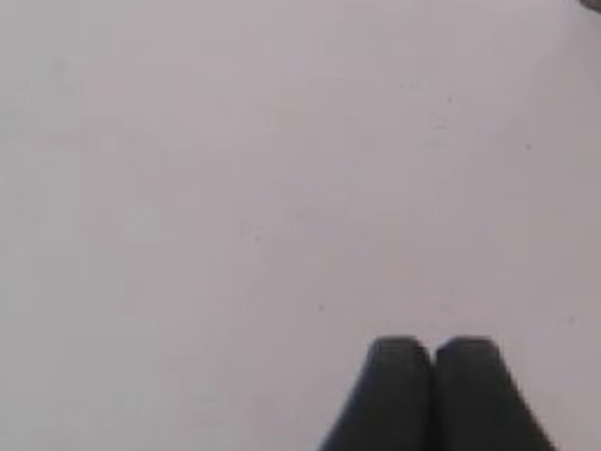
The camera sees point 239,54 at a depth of 0.417 meters.
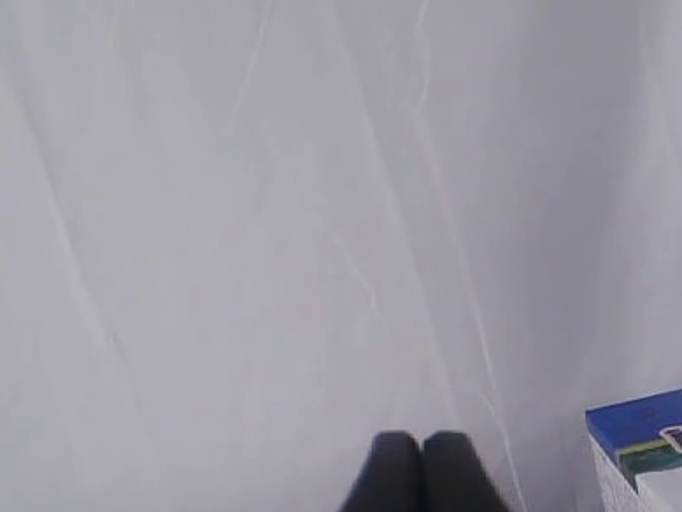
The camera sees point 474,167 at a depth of 0.746 meters.
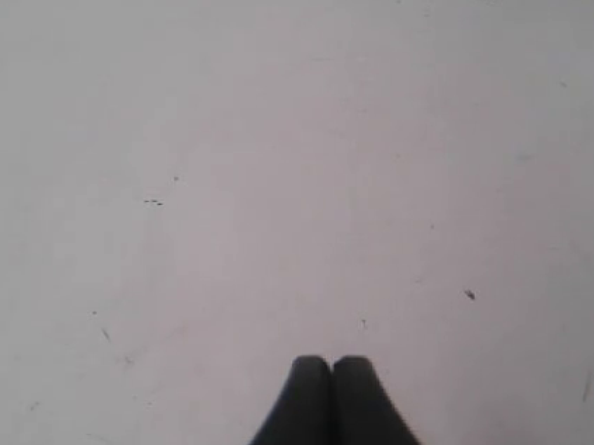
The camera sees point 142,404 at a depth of 0.254 meters.
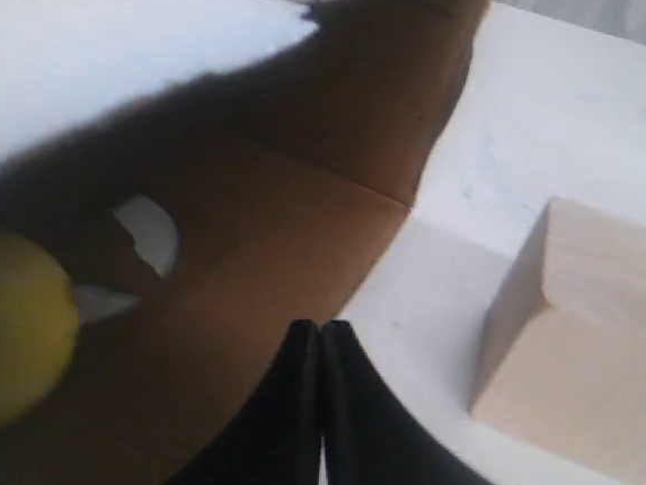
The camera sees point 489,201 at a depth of 0.309 meters.
